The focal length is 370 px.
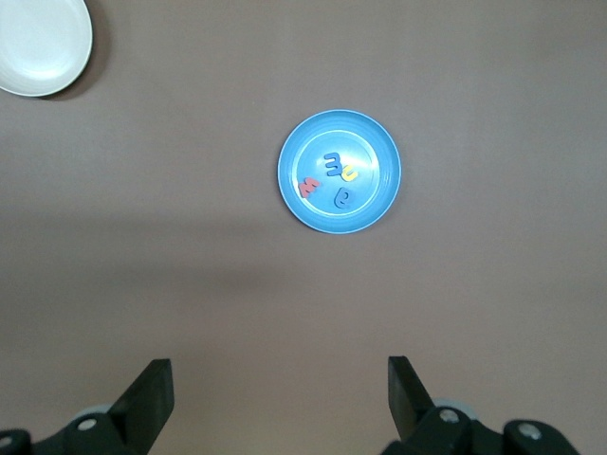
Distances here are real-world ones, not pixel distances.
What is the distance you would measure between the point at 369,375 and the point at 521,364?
0.900 ft

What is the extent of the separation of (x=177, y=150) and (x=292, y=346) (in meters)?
0.389

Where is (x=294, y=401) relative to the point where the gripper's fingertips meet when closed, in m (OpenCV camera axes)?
(-0.009, 0.252, 0.496)

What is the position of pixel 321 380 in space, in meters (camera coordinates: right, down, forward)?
(0.030, 0.272, 0.656)

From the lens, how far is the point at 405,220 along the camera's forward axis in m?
0.620

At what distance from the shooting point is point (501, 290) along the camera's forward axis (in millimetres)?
636

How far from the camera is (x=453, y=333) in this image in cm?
64.6

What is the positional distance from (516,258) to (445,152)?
22.3 cm

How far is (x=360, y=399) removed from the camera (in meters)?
0.660

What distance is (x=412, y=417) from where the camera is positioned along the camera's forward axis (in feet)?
0.381

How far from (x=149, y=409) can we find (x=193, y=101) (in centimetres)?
55.4

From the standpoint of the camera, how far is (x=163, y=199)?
2.013ft

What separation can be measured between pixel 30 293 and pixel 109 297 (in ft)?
0.452

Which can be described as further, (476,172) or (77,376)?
(77,376)

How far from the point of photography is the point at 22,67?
0.582 m

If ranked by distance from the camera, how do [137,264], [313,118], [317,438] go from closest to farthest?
[313,118], [137,264], [317,438]

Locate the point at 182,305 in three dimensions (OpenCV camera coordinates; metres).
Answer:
(-0.214, 0.134, 0.637)

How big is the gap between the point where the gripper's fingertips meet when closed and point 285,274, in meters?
0.469

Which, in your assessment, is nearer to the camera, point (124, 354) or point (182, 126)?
point (182, 126)

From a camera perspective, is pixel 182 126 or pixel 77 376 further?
pixel 77 376

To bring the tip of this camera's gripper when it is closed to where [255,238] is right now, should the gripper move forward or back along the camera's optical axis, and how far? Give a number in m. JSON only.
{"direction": "forward", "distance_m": 0.459}

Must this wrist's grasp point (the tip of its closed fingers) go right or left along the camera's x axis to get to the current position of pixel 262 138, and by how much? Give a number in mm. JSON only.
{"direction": "left", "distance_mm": 60}

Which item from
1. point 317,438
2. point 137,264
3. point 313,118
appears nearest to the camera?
point 313,118

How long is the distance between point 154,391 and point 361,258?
0.520 meters

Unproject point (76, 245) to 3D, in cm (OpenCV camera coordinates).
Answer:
(-39.2, 2.9, 62.3)

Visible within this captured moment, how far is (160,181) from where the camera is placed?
24.00 inches

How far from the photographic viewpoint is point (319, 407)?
0.662 m
